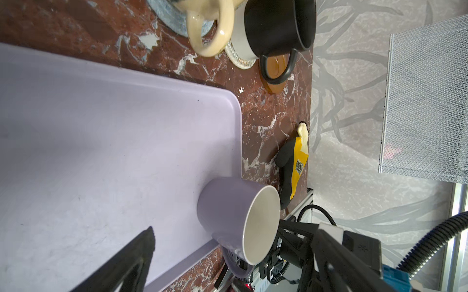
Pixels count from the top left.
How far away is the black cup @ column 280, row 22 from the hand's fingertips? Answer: about 22.1 cm
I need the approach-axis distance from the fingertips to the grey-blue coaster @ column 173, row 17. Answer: about 16.3 cm
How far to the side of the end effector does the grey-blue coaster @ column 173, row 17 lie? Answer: left: 6.4 cm
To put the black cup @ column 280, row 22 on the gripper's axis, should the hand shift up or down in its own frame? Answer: up
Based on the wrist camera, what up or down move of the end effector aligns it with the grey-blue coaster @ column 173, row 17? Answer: up: 12.5 cm
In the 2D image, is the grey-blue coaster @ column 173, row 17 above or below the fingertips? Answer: above
